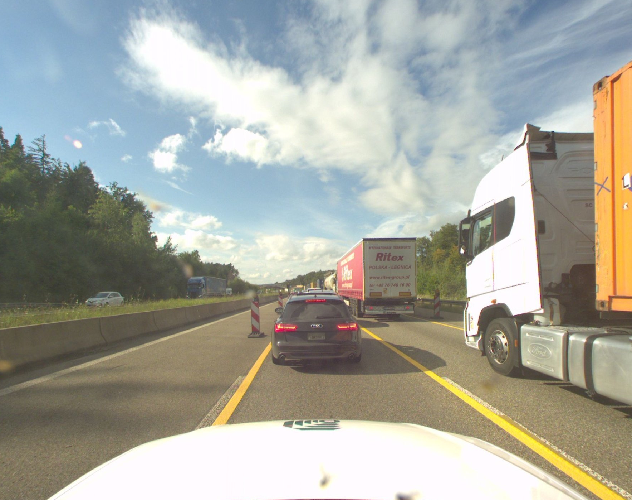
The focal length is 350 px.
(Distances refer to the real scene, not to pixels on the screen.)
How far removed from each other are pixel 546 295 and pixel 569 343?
0.71 meters

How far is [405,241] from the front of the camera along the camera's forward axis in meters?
16.6

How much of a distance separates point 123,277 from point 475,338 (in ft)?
175

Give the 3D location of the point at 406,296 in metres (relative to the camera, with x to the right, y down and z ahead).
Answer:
(4.26, 2.25, 16.40)

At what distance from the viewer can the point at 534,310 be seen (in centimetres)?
510

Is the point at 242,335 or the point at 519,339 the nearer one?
the point at 519,339

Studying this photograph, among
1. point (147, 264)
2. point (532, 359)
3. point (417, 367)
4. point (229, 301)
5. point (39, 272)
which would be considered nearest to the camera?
point (532, 359)

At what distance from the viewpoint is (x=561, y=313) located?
4993 millimetres

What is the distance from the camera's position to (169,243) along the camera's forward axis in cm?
7734

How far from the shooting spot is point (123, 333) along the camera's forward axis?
35.9 ft

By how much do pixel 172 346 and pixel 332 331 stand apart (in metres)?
5.34

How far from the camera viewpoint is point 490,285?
634 centimetres

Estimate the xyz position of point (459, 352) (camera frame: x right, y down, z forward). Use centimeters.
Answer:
(346, 246, 826)

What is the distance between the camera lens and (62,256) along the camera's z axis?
39.3m

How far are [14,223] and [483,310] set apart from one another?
4440 centimetres

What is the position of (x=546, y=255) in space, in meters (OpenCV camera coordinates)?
(3.51, 0.10, 5.42)

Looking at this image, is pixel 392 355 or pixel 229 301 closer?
pixel 392 355

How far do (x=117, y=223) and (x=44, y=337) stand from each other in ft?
154

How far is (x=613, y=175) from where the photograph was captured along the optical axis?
13.0 feet

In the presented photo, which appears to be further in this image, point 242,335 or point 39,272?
point 39,272

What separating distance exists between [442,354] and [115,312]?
1045 centimetres

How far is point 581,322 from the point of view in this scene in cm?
558

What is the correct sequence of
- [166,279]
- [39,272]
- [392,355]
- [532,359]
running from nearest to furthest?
1. [532,359]
2. [392,355]
3. [39,272]
4. [166,279]
